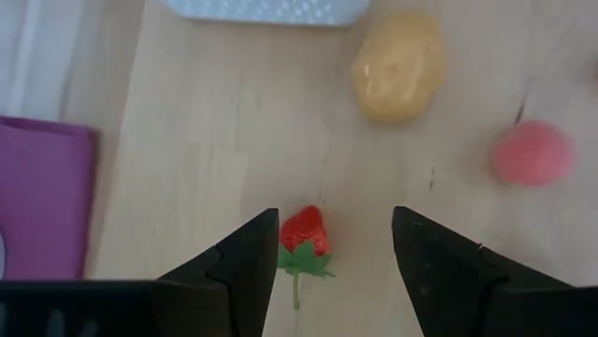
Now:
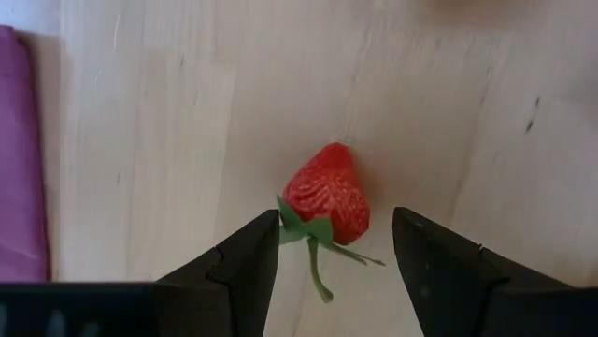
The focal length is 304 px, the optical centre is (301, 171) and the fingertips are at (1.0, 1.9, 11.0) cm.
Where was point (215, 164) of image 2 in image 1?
[231, 220]
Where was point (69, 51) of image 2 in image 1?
[125, 140]
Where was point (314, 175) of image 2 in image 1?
[297, 225]
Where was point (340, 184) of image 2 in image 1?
[314, 231]
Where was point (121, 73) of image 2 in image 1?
[165, 157]
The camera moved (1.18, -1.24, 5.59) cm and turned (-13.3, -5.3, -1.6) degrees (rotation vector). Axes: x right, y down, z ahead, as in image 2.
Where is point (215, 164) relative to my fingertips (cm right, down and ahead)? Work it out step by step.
Match in image 1: (231, 220)
Lens distortion: small
With the camera's turn undone = (231, 220) rotated by (13.3, 5.3, 1.6) degrees = (260, 147)
Shift in x = 260 - 215 = 45 px
Pixels from centre = 260 - 301 = -41 px
Depth = (focal length × move right - pixels from centre × move ahead) / shift = (304 × 1.18 - (-41) × 5.59) / 45 = (358.72 - (-229.19)) / 45 = 587.91 / 45 = 13.1 cm
Right of the camera = (x - centre x) × depth / focal length = (215 - 301) × 13.1 / 304 = -3.7 cm
Down from the camera = (y - centre y) × depth / focal length = (164 - 171) × 13.1 / 304 = -0.3 cm
From the fingertips = (right, down, depth) - fingertips = (-3.7, -0.3, 13.1) - (1.0, 1.9, 11.0) = (-4.7, -2.2, 2.1) cm
Between the fingers? no
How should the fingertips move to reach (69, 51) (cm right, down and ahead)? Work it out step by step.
Match in image 1: (125, 140)
Lens distortion: small
With the camera's turn undone = (125, 140) rotated by (13.3, 5.3, 1.6) degrees = (155, 64)
Shift in x = 155 - 69 = 86 px
Pixels from centre = 155 - 301 = -146 px
Depth = (focal length × move right - pixels from centre × move ahead) / shift = (304 × 1.18 - (-146) × 5.59) / 86 = (358.72 - (-816.14)) / 86 = 1174.86 / 86 = 13.7 cm
Right of the camera ≈ -10.6 cm
Down from the camera ≈ -5.5 cm
From the fingertips = (right, down, depth) - fingertips = (-10.6, -5.5, 13.7) - (1.0, 1.9, 11.0) = (-11.6, -7.4, 2.7) cm
Between the fingers? no
